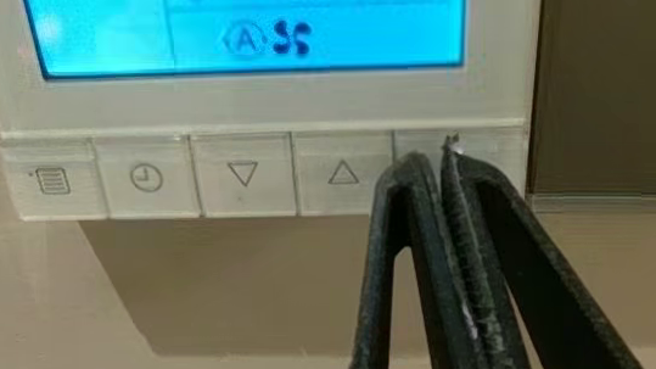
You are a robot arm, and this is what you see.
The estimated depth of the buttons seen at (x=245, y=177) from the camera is 0.122 m.
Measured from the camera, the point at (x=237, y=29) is 0.112 m away.
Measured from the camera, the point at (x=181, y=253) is 0.149 m away.
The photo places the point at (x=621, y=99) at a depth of 0.113 m.
